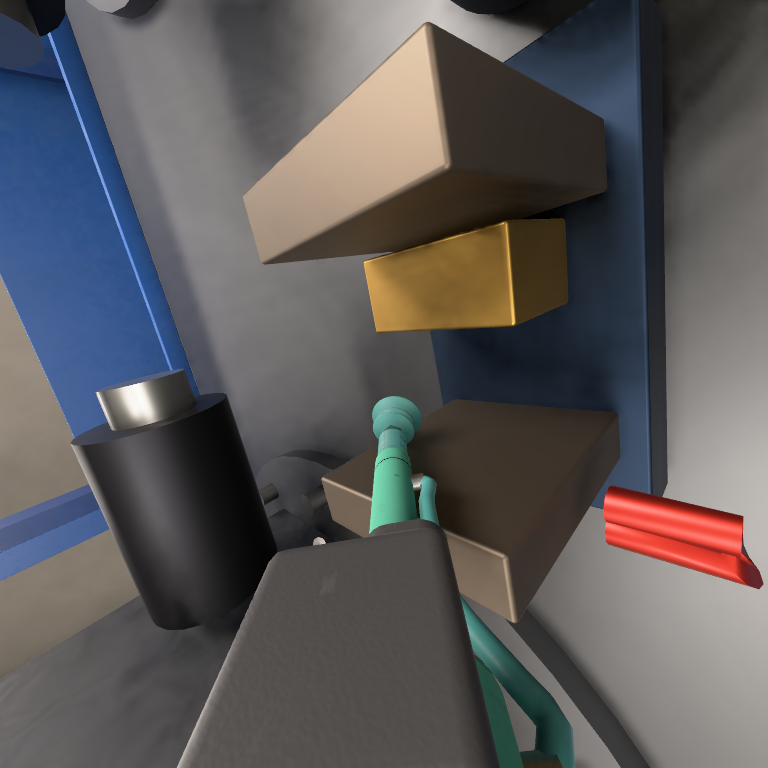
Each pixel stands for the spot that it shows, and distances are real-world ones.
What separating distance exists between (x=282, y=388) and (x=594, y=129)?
583 mm

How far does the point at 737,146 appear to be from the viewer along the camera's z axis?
178mm

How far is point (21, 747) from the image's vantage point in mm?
392

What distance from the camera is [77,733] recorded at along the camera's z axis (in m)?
0.395

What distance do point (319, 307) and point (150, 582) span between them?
40.5 centimetres

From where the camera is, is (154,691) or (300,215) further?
(154,691)

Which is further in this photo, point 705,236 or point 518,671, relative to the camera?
point 705,236

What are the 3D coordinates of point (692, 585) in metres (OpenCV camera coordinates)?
(0.228, 0.149, 0.257)

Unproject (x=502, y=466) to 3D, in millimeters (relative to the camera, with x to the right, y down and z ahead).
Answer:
(61, 42, 178)

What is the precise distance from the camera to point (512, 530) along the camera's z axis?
13.3 centimetres

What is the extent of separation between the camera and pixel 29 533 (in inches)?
38.01

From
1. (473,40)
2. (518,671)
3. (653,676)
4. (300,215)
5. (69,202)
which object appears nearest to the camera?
(518,671)

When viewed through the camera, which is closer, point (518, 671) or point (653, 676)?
point (518, 671)

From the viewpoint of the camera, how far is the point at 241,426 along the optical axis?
0.901m

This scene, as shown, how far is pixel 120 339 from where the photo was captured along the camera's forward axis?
110.2 centimetres

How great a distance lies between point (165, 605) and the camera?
1.425ft

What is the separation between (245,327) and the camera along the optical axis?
2.254 ft

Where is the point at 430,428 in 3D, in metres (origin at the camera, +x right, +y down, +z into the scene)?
(0.033, 0.031, 0.246)

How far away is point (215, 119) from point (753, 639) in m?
0.818

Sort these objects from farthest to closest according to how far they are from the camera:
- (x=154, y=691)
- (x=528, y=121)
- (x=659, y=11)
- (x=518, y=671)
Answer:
(x=154, y=691) > (x=659, y=11) > (x=528, y=121) > (x=518, y=671)

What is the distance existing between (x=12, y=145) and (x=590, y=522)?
152.6cm

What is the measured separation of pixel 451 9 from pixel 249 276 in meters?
0.461

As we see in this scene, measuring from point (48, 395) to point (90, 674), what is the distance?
9.235 ft
